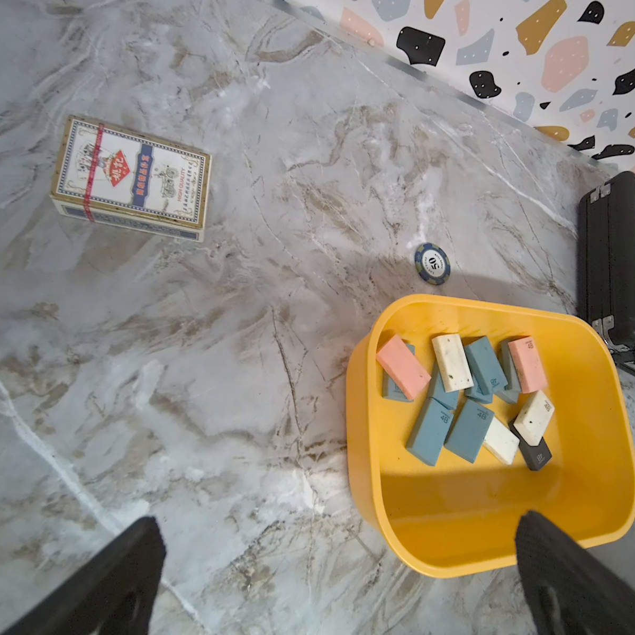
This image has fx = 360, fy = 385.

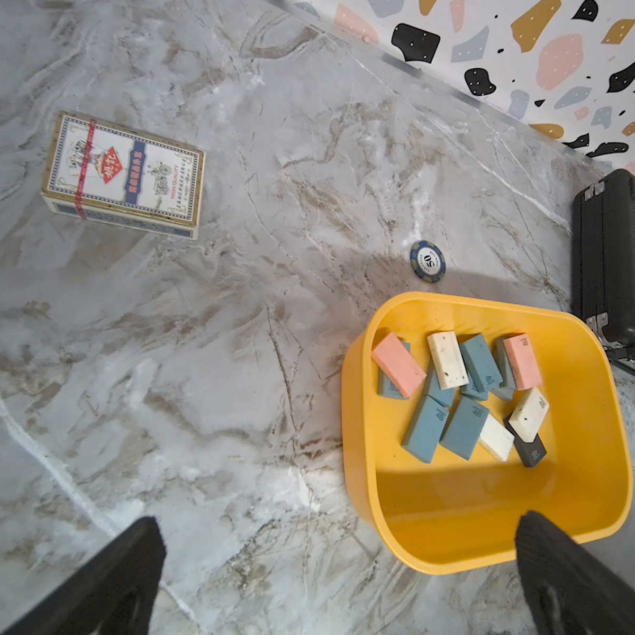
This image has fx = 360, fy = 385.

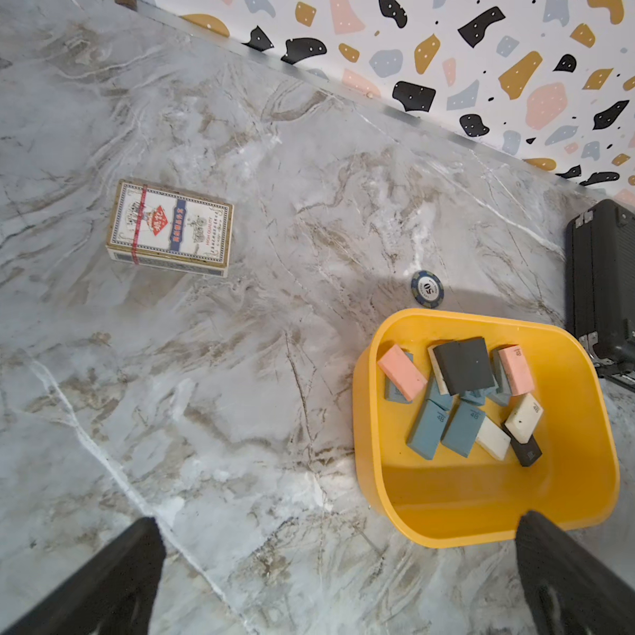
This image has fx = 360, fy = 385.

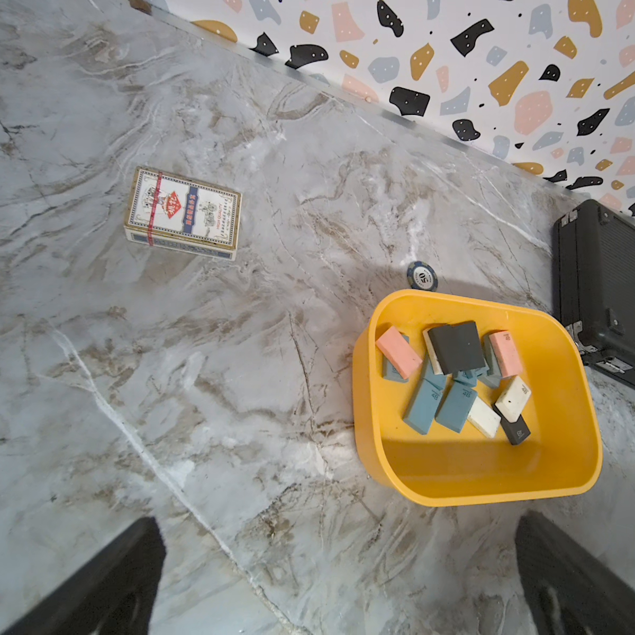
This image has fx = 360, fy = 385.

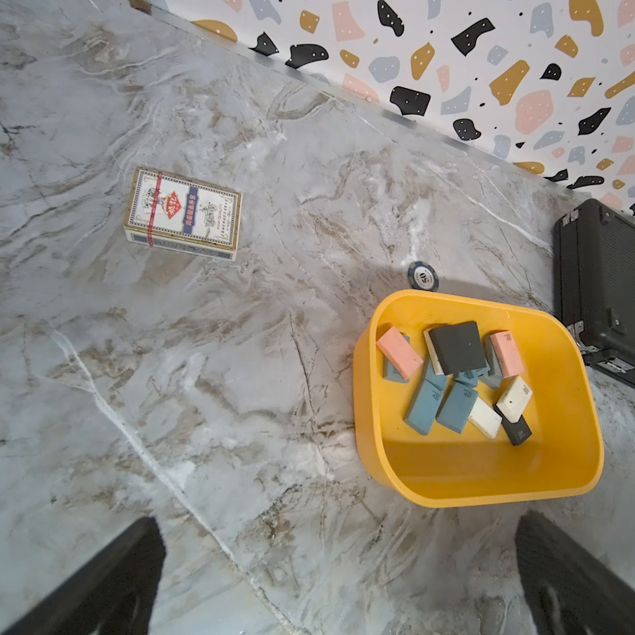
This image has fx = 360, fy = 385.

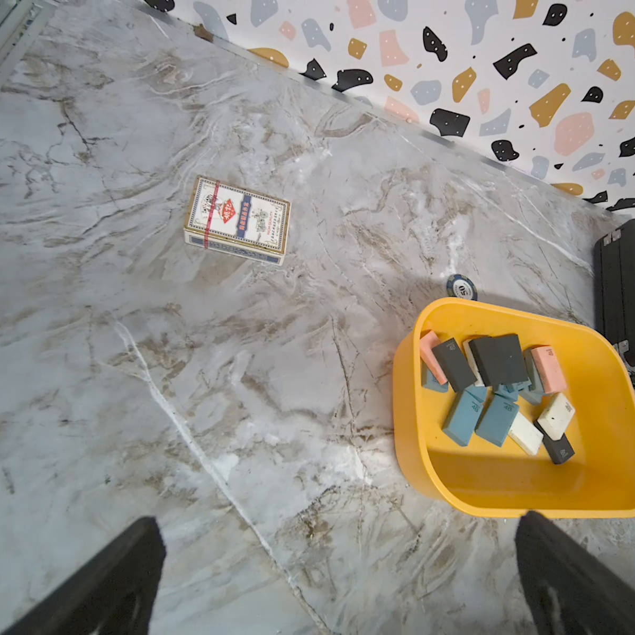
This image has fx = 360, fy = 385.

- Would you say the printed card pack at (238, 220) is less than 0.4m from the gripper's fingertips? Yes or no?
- yes
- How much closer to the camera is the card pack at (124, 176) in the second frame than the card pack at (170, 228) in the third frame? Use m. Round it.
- 0.05m
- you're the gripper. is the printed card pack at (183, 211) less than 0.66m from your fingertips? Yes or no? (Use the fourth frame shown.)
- yes
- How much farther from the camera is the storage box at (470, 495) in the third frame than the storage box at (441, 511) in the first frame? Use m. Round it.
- 0.05m
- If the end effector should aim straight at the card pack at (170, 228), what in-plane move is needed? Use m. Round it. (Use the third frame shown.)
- 0.14m to the left, then 0.03m up
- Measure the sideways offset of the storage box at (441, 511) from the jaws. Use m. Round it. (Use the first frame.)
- 0.08m to the right
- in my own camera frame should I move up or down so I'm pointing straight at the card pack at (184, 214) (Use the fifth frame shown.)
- up
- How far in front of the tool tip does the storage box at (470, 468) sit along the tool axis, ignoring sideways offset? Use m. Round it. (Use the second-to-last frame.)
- 0.19m
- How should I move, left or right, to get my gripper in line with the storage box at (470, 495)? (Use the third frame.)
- right
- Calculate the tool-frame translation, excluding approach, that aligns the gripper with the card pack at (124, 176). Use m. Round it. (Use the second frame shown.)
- 0.14m to the left, then 0.07m up
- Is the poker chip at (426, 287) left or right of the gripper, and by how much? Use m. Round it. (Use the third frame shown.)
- 0.09m to the right
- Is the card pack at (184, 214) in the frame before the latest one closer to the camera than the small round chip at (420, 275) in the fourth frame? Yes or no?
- yes
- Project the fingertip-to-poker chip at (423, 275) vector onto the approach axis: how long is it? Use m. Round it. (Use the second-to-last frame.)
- 0.33m
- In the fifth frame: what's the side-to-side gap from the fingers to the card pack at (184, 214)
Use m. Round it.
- 0.13m to the left
